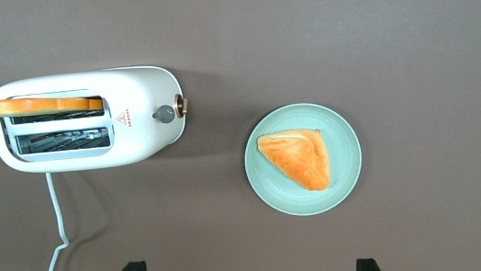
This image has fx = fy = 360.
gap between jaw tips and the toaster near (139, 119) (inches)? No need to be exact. About 14in.
